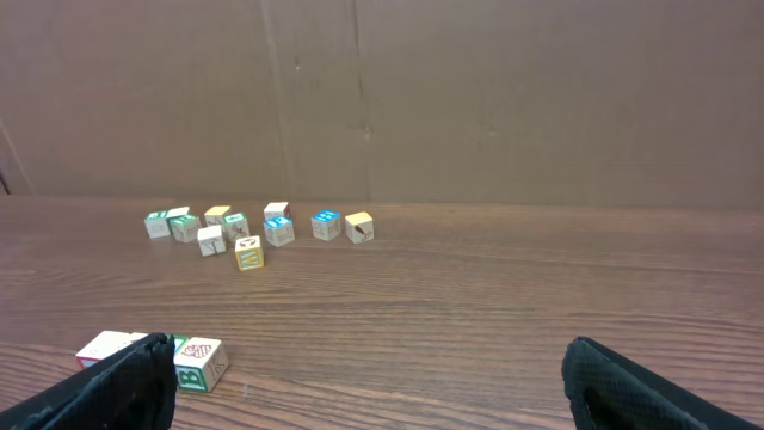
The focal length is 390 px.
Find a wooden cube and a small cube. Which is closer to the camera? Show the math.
Wooden cube: at (325, 221), depth ≈ 53.1 cm
Small cube: at (199, 358), depth ≈ 31.4 cm
Comparison: 31.4 < 53.1
Closer: small cube
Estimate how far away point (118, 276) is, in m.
0.50
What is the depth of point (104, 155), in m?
0.77
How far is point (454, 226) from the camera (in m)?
0.55
